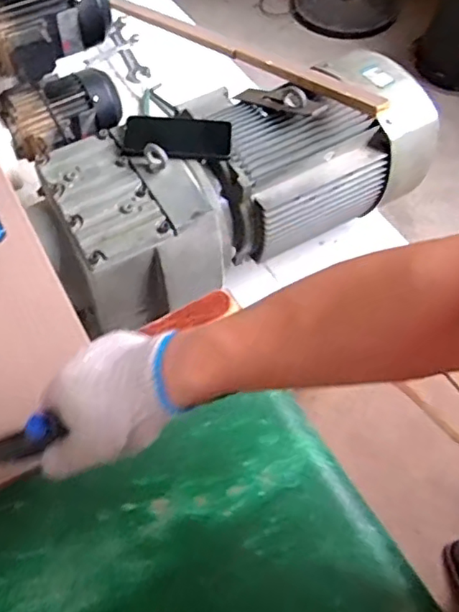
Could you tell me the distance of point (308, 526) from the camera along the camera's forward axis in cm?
57.6

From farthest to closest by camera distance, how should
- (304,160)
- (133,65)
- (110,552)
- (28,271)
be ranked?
(133,65) → (304,160) → (28,271) → (110,552)

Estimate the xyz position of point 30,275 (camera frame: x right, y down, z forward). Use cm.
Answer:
(-24.1, -3.9, 65.6)

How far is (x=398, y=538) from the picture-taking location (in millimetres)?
1485

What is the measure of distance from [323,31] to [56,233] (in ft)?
6.578

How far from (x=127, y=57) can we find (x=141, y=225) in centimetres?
82.9

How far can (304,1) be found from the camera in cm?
240.8

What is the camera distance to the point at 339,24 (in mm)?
2316

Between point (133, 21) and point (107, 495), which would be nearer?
point (107, 495)

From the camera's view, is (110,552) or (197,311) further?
(197,311)

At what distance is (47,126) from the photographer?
2.860 feet

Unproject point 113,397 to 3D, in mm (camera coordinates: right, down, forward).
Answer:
(-88, 65, 421)

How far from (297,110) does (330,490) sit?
533 millimetres

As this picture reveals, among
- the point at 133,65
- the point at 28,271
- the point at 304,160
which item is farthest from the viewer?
the point at 133,65

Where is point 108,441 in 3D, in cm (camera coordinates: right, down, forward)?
(-9.1, 9.7, 42.2)

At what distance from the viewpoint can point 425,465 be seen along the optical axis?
1557mm

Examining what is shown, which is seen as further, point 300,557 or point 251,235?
point 251,235

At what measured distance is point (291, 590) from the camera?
21.57 inches

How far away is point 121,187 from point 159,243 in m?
0.109

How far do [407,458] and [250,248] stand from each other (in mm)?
878

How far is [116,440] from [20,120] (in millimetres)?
655

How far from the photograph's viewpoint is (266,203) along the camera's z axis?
859mm

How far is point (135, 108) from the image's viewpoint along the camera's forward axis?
4.192ft
